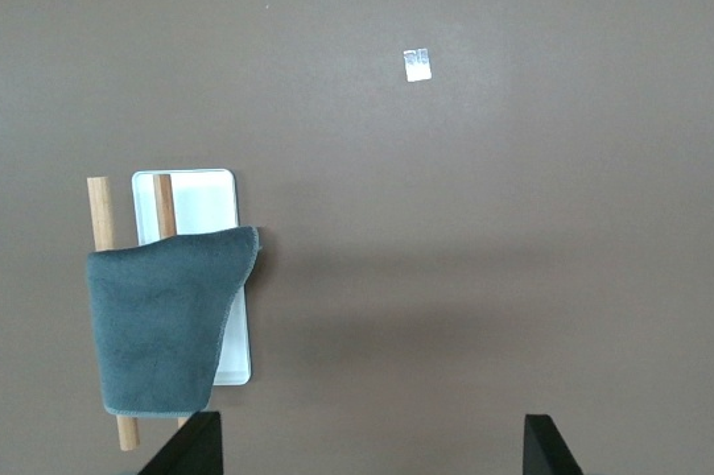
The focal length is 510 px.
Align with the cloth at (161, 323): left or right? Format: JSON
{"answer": "left"}
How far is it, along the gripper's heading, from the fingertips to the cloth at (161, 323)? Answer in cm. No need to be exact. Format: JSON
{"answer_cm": 27}
